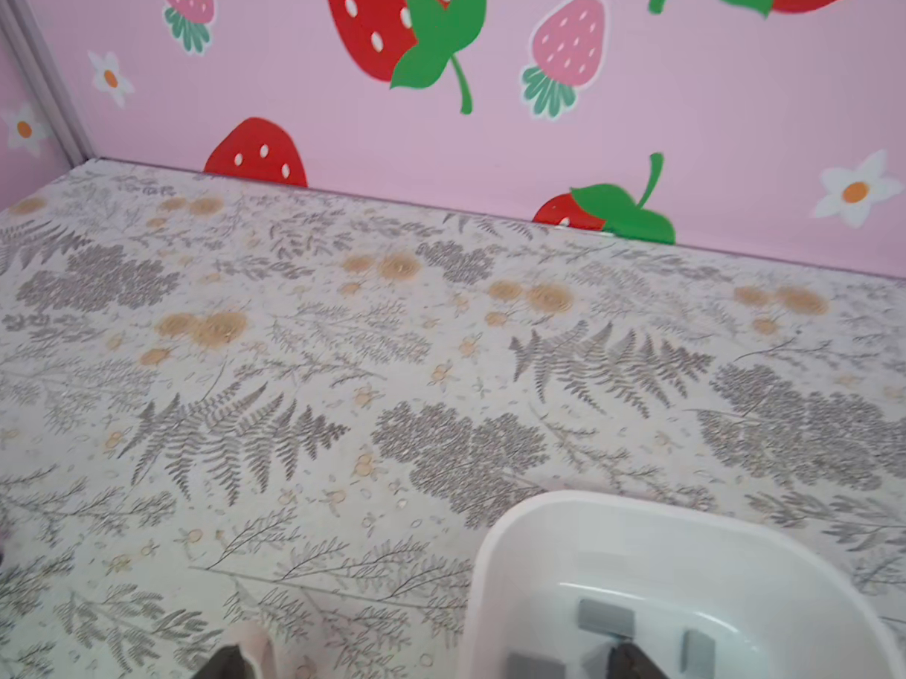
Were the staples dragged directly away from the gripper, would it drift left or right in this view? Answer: right
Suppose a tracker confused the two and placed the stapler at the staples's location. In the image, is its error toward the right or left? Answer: right
